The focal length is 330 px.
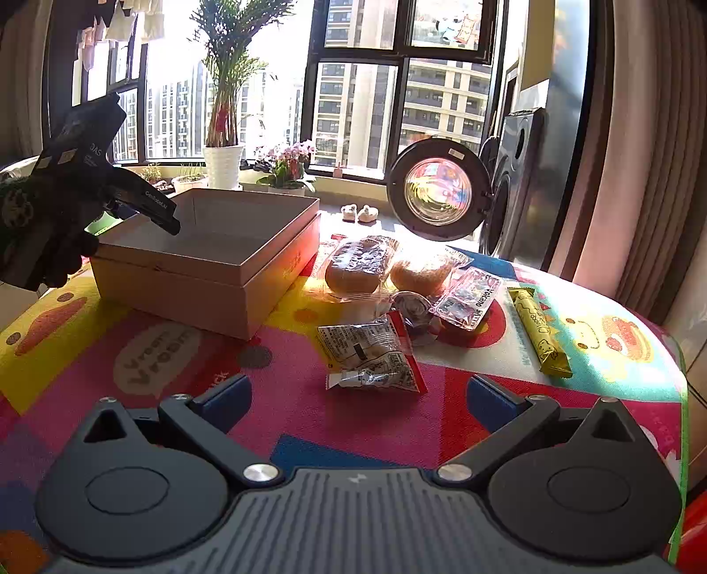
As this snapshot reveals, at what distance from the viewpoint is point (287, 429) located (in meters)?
0.19

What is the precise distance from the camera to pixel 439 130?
83.29 inches

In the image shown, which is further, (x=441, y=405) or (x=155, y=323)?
(x=155, y=323)

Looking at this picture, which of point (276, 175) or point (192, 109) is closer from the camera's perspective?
point (276, 175)

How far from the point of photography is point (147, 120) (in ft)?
8.23

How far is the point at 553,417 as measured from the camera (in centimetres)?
7.3

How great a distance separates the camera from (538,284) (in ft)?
1.32

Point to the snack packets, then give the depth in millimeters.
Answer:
(371, 358), 228 millimeters

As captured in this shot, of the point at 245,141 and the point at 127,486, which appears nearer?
the point at 127,486

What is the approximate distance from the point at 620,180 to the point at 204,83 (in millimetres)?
3167

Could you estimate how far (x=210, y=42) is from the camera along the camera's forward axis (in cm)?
170.3

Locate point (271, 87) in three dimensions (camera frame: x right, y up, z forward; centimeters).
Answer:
(-68.7, 166.3, 213.3)

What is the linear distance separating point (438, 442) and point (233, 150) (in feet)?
7.83

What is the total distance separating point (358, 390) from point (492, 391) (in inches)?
5.40

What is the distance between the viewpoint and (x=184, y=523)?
3.9 cm

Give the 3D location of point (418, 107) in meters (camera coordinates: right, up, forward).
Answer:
(0.417, 1.378, 2.045)

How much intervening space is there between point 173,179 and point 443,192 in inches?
88.73

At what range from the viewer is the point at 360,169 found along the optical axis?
7.910 feet
